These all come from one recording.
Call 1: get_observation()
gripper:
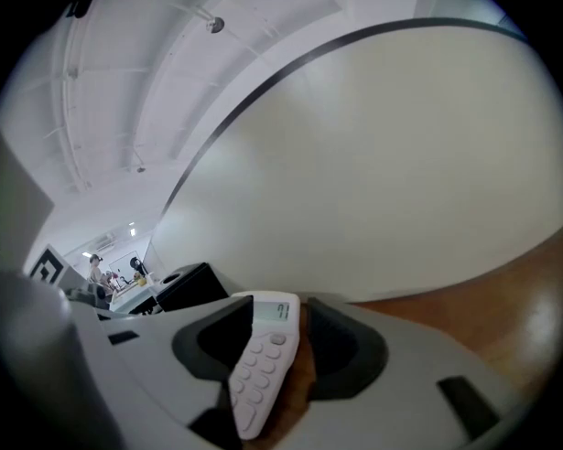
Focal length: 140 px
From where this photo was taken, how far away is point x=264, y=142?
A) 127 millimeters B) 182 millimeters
A
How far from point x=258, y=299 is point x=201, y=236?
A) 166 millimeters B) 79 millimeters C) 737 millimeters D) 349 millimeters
A
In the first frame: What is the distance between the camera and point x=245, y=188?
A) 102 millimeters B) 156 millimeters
B
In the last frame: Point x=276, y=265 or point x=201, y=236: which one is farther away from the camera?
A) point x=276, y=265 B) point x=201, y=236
B
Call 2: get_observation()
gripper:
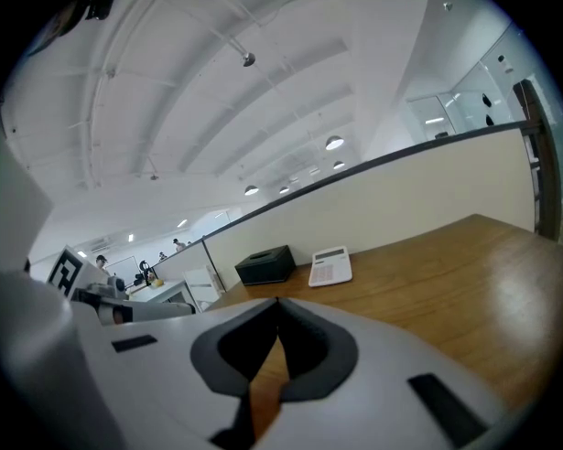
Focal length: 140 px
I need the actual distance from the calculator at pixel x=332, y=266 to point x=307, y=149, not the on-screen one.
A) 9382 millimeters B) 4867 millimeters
B
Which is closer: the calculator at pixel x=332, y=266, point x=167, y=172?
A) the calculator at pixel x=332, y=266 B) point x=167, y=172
A
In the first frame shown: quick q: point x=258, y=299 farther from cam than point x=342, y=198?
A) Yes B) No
A
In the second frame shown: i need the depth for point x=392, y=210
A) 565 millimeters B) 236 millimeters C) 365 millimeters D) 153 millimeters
C
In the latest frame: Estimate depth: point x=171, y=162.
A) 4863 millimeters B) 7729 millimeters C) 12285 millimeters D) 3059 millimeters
D
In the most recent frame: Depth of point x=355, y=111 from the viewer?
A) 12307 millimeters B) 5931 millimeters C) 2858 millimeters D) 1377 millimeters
C
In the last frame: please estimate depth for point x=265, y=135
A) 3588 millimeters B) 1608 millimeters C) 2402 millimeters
A
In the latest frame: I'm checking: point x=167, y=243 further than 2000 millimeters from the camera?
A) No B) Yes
B
